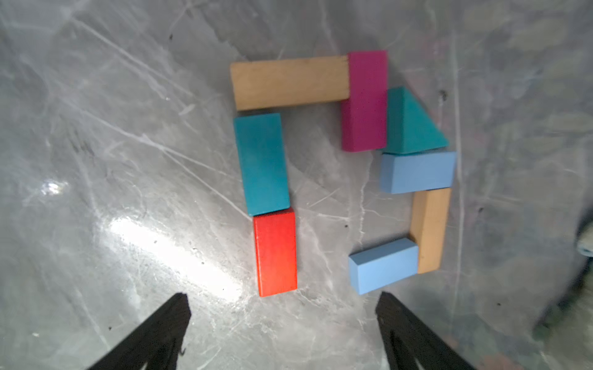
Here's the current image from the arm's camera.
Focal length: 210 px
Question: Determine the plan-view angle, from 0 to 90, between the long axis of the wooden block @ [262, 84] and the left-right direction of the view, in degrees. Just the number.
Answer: 7

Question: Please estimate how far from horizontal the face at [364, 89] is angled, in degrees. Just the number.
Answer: 1

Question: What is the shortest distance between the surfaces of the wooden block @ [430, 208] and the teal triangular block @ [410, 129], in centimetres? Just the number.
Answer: 3.9

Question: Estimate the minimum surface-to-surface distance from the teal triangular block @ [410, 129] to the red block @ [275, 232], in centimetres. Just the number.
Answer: 7.8

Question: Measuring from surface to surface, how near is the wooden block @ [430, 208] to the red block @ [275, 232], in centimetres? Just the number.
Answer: 11.2

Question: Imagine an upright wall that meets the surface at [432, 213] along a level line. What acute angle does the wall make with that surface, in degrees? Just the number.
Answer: 87

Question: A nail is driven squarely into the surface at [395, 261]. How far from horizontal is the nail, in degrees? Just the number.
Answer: 88

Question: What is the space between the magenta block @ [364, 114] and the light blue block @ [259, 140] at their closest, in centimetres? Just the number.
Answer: 4.6

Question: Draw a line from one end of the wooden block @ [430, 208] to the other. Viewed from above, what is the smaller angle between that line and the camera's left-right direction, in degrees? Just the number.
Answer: 89

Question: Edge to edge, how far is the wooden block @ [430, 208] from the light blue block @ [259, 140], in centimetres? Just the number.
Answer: 11.8

